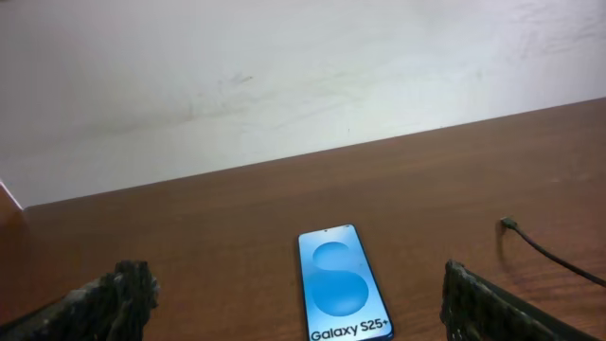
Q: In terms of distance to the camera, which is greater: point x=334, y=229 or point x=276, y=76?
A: point x=276, y=76
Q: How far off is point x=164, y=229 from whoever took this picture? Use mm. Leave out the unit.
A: 475
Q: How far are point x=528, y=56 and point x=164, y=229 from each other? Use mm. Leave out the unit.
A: 728
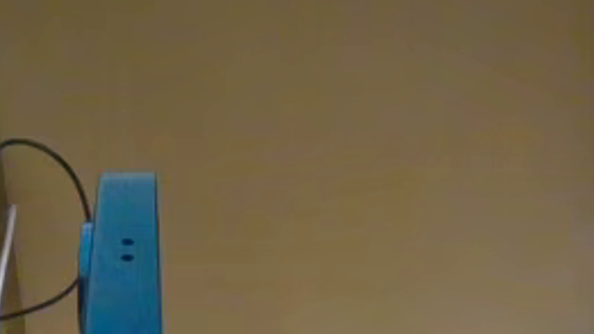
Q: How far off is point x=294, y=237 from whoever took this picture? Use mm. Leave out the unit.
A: 955
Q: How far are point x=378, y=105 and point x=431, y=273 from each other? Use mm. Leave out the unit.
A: 219
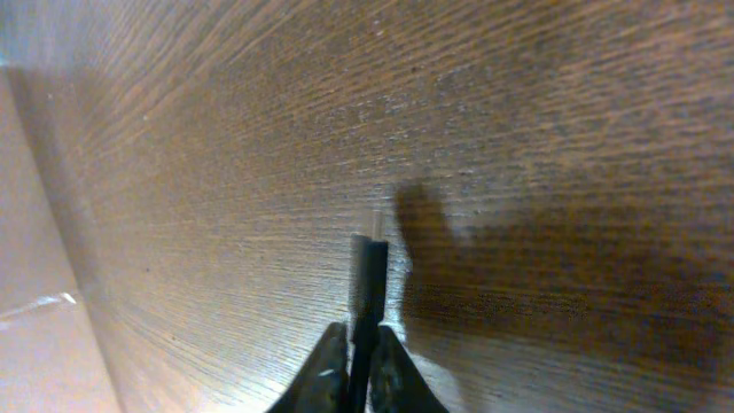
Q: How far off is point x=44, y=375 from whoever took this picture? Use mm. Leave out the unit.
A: 638
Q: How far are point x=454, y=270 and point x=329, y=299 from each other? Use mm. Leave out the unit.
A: 52
